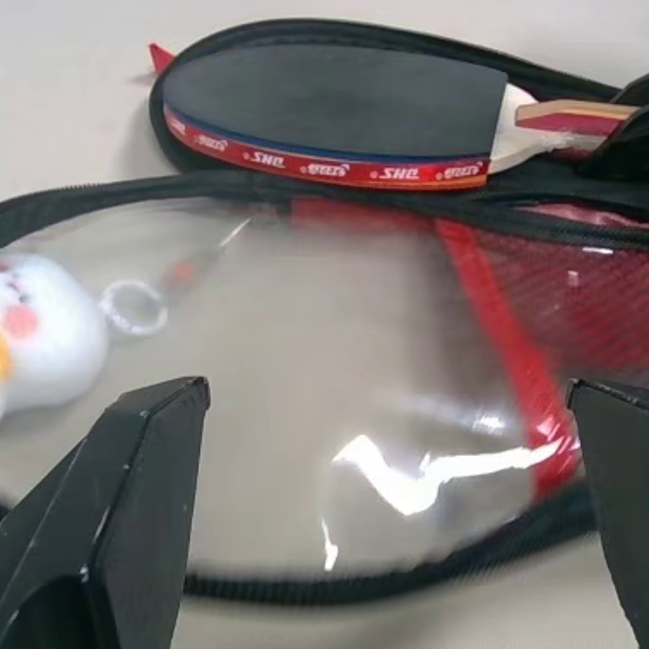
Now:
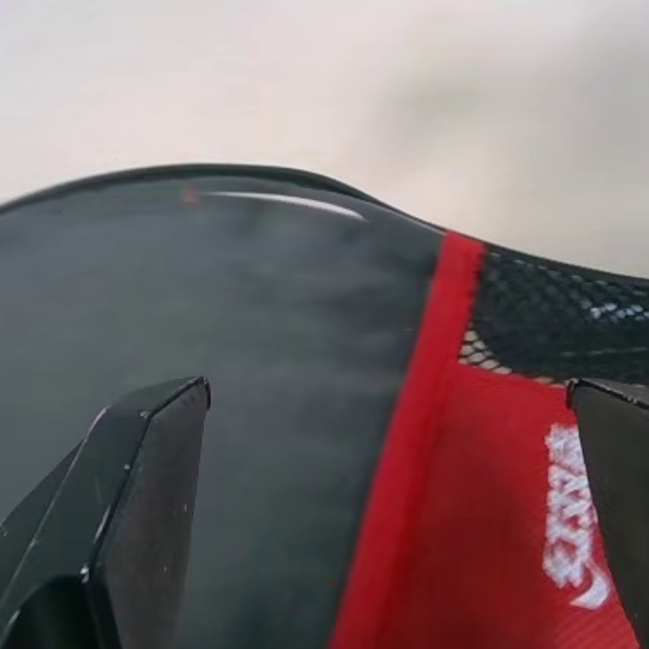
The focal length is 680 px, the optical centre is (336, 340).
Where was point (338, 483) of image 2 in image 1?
[470, 139]
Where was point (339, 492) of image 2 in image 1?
[471, 141]
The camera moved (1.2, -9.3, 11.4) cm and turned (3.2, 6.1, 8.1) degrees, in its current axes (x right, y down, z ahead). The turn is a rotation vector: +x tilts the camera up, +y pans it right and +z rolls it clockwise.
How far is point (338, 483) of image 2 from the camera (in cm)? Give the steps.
Match in image 1: (470, 139)
Lens distortion: small
With the camera's turn undone = (470, 139) rotated by (-3.2, -6.1, -8.1) degrees = (369, 171)
Shift in y = 171 - 483 = -312 px
Pixels from centre = 171 - 340 = -169 px
Depth = (focal length × move down - pixels from centre × move ahead) / shift = (680 × (-9.3) - (-169) × 11.4) / (-312) = (-6324 - (-1926.6)) / (-312) = -4397.4 / (-312) = 14.1 cm
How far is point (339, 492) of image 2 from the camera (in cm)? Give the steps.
Match in image 1: (471, 141)
Lens distortion: small
With the camera's turn undone = (471, 141) rotated by (-3.2, -6.1, -8.1) degrees = (370, 172)
Shift in y = 172 - 492 = -320 px
Pixels from centre = 172 - 340 = -168 px
Depth = (focal length × move down - pixels from centre × move ahead) / shift = (680 × (-9.3) - (-168) × 11.4) / (-320) = (-6324 - (-1915.2)) / (-320) = -4408.8 / (-320) = 13.8 cm
